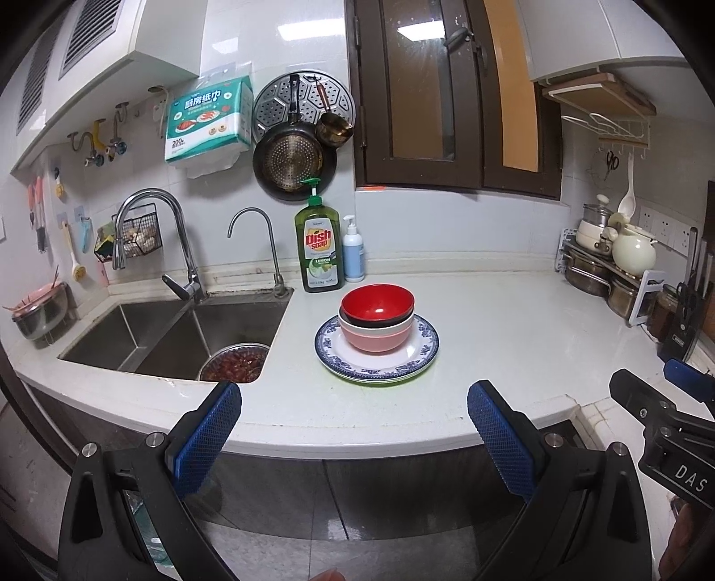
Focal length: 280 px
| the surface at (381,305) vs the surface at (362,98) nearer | The surface at (381,305) |
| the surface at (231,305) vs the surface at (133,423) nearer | The surface at (133,423) |
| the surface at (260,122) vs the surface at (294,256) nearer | The surface at (260,122) |
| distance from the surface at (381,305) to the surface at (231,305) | 0.461 m |
